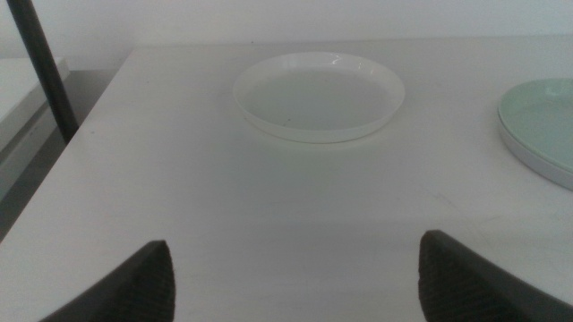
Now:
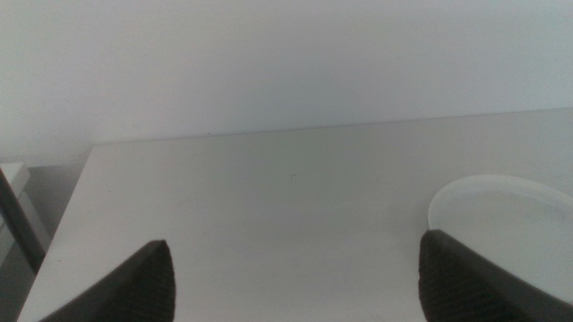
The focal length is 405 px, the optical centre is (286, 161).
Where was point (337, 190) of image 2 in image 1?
[391, 90]
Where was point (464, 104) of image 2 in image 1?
[538, 21]
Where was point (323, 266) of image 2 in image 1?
[375, 152]
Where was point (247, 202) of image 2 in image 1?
[291, 96]
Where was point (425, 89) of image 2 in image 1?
[496, 0]
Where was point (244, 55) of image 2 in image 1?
out of view
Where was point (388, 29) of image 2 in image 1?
out of view
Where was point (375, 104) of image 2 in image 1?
[437, 15]
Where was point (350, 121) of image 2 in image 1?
[407, 35]
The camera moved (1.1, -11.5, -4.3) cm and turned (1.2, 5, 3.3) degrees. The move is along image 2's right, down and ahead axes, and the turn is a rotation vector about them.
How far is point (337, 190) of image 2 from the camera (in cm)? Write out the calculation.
In image 1: (391, 90)
Lens distortion: small
With the camera's turn undone = (391, 90) rotated by (-1.2, -5, -3.3) degrees = (350, 95)
Shift in y = 95 − 190 = -95 px
Pixels from centre = 95 − 161 = -66 px
Depth = (focal length × move down − pixels from centre × move ahead) ÷ shift = (405 × (-11.5) − (-66) × (-4.3)) ÷ (-95) = (-4657.5 − 283.8) ÷ (-95) = -4941.3 ÷ (-95) = 52.0 cm
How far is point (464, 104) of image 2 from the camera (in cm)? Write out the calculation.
In image 1: (538, 21)
Lens distortion: small
With the camera's turn undone = (538, 21) rotated by (-1.2, -5, -3.3) degrees = (482, 24)
Shift in y = 24 − 104 = -80 px
Pixels from centre = 24 − 161 = -137 px
Depth = (focal length × move down − pixels from centre × move ahead) ÷ shift = (405 × (-11.5) − (-137) × (-4.3)) ÷ (-80) = (-4657.5 − 589.1) ÷ (-80) = -5246.6 ÷ (-80) = 65.6 cm
